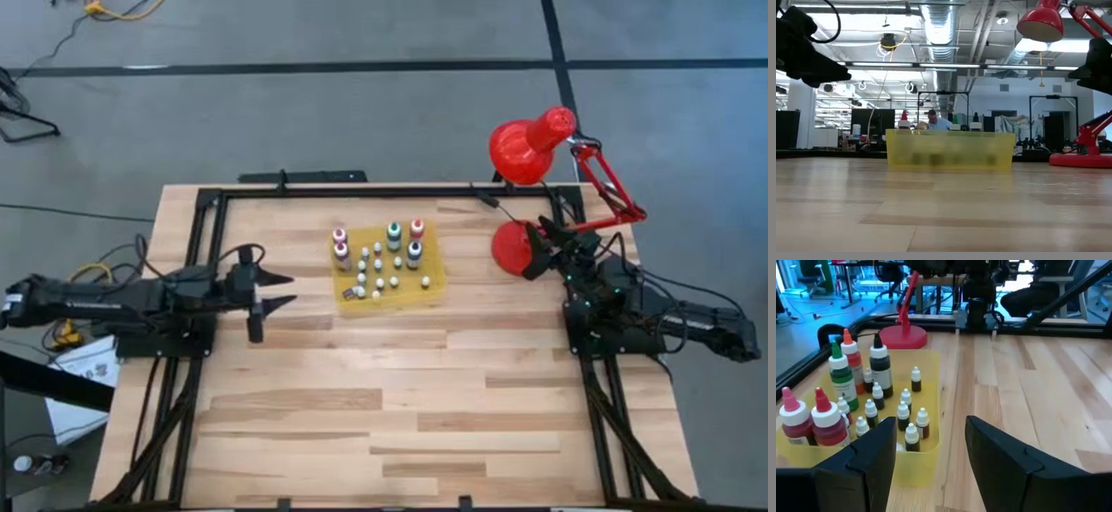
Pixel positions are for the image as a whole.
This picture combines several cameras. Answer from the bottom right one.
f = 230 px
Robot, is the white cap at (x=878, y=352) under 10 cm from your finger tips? nope
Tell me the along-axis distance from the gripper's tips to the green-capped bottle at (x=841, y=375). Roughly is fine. around 23 cm
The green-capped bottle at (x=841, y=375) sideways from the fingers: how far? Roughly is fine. 12 cm to the left
